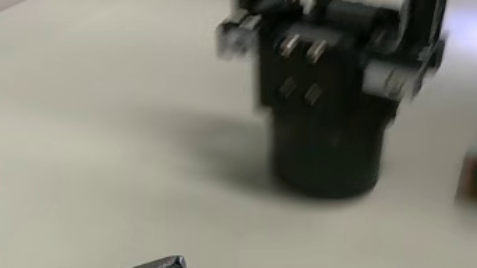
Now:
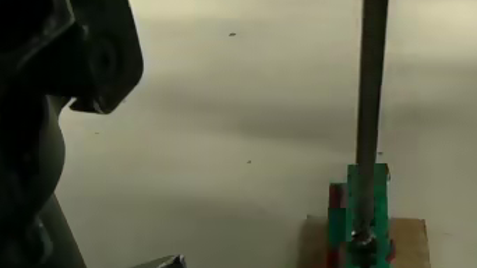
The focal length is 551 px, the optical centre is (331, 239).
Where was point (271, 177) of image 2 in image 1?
[438, 140]
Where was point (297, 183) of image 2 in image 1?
[451, 144]
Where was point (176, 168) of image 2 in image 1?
[389, 129]
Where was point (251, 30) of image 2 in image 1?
hidden
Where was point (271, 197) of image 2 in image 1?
[438, 148]
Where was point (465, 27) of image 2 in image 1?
out of view
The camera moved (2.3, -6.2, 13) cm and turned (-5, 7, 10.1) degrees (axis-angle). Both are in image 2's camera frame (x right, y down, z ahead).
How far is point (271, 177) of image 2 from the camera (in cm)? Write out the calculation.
In image 1: (438, 140)
Lens distortion: small
Corrected for the turn = (438, 140) rotated by (5, -7, -10.1) degrees = (348, 80)
Parallax in y = 80 - 177 = -97 px
Pixels from centre = 80 - 239 = -159 px
Depth = (focal length * move down - pixels from centre * move ahead) / parallax = (551 * (-6.2) - (-159) * 13) / (-97) = (-3416.2 - (-2067)) / (-97) = -1349.2 / (-97) = 13.9 cm
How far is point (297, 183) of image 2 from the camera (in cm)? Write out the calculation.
In image 1: (451, 144)
Lens distortion: small
Corrected for the turn = (451, 144) rotated by (5, -7, -10.1) degrees = (361, 82)
Parallax in y = 82 - 183 = -101 px
Pixels from centre = 82 - 239 = -157 px
Depth = (focal length * move down - pixels from centre * move ahead) / parallax = (551 * (-6.2) - (-157) * 13) / (-101) = (-3416.2 - (-2041)) / (-101) = -1375.2 / (-101) = 13.6 cm
